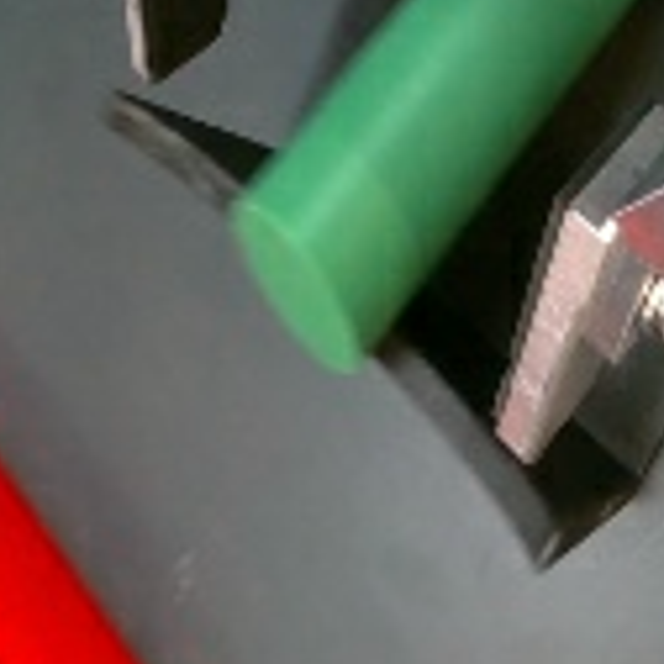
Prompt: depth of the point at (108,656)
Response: 27.1 cm

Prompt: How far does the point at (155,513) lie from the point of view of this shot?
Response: 27.4 cm

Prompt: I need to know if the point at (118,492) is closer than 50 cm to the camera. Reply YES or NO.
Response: YES

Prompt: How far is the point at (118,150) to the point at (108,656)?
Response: 13.0 cm

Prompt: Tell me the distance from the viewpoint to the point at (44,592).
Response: 27.6 cm

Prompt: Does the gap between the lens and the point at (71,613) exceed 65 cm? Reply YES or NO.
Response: NO

